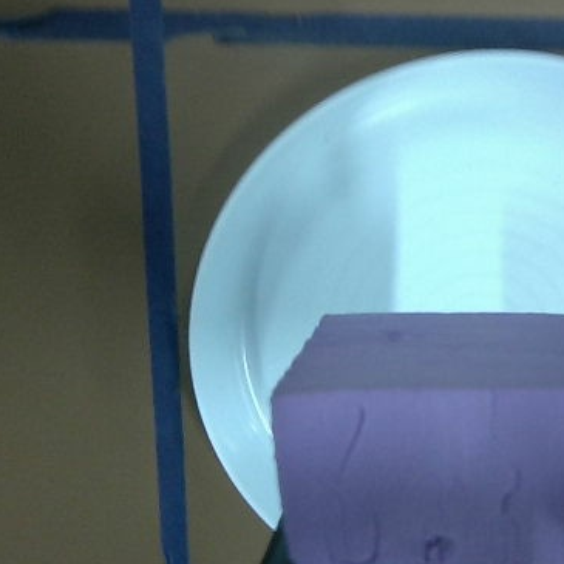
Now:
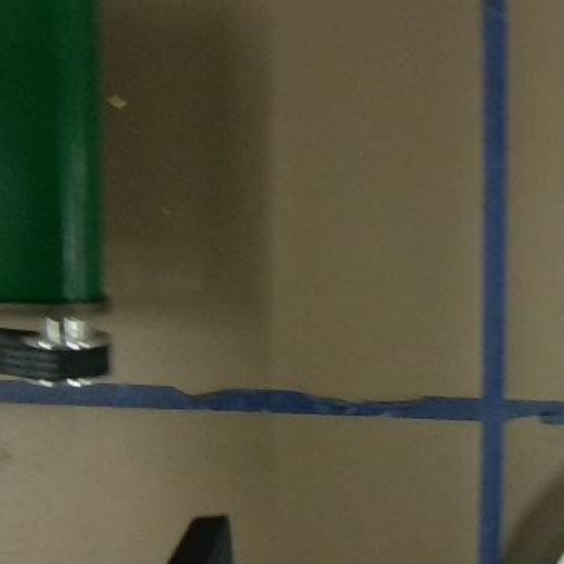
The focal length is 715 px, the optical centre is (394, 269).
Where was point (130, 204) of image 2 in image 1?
out of view
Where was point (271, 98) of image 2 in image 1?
out of view
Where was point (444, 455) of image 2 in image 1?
[90, 91]
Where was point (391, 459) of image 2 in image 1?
[20, 100]
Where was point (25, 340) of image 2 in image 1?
out of view
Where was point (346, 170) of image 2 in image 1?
out of view
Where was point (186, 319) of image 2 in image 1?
out of view
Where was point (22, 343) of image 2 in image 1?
out of view
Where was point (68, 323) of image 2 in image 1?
out of view
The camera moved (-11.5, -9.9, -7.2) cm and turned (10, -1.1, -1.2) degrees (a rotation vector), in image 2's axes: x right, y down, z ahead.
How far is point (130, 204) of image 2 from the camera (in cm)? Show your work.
Match in image 1: out of view, so can't triangulate
Depth by eye ~ 30.4 cm
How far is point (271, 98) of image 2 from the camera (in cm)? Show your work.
Match in image 1: out of view, so can't triangulate
Depth by eye ~ 29.8 cm
